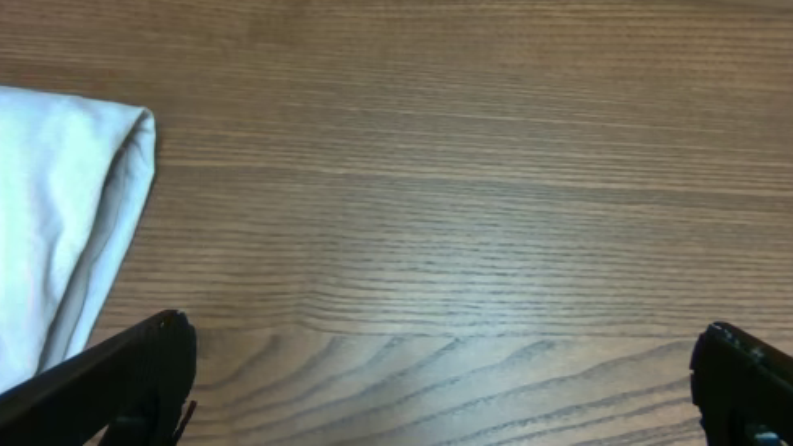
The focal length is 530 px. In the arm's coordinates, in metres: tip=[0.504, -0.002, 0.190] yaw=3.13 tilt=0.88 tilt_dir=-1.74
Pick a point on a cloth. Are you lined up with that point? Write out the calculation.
Cloth: at (41, 156)
Going straight down, the gripper lands at: (375, 369)
Offset right in the picture ≈ -0.156 m
Offset up in the picture ≈ 0.083 m
Picture right, in the arm's axes = (cos(yaw), sin(yaw)) = (cos(3.13), sin(3.13)) = (-1.000, 0.012)
Picture up, in the arm's axes = (-sin(yaw), cos(yaw)) = (-0.012, -1.000)
Move = offset right × picture right + offset up × picture up = -0.156 × (-1.000, 0.012) + 0.083 × (-0.012, -1.000) = (0.155, -0.085) m
Target = tip + move = (0.504, -0.002) + (0.155, -0.085) = (0.659, -0.087) m
Length of the move = √(0.155² + (-0.085)²) = 0.177 m
Lined up (within 0.02 m)? 0.177 ≥ 0.02, so no
